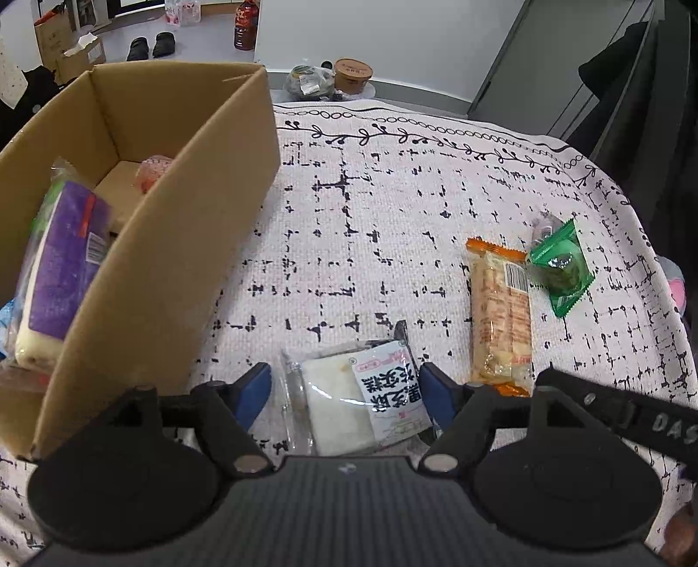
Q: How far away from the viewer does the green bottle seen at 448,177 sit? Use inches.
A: no green bottle visible
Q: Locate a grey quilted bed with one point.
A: no grey quilted bed in view
Q: Check whether the camera can see an open cardboard box.
A: yes
